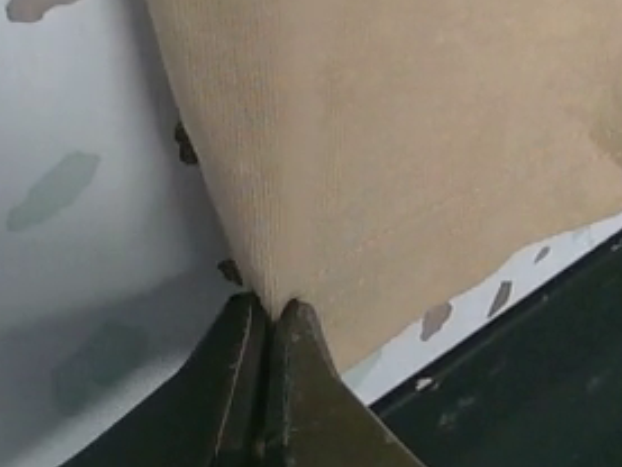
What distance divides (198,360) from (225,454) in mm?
29

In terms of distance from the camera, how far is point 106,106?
0.13 metres

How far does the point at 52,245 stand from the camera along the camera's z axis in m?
0.14

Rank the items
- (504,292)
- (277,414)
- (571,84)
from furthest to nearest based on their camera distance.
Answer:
1. (504,292)
2. (571,84)
3. (277,414)

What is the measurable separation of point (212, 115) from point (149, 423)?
5.4 cm

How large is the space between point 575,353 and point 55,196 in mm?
153

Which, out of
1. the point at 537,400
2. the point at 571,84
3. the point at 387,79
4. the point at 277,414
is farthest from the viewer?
the point at 537,400

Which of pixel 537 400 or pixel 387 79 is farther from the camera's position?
pixel 537 400

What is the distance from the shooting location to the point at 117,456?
0.272 ft

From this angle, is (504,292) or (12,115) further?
(504,292)

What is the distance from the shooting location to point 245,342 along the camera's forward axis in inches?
4.69

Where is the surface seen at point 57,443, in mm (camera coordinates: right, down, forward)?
(-44, 36, 154)

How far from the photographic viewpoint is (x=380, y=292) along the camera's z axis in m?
0.17

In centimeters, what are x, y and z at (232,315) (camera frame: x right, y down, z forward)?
(-1.2, 1.2, 13.1)

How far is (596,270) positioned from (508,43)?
0.08m

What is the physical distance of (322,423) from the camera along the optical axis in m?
0.09

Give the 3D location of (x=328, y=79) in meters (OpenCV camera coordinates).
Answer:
(0.003, -0.025, 0.143)

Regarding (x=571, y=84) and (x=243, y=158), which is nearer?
(x=243, y=158)

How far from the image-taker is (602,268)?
22.6cm

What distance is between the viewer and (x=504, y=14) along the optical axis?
160mm

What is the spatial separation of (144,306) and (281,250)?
0.03 m

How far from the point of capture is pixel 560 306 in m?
0.22

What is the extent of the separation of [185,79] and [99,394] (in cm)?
5.9
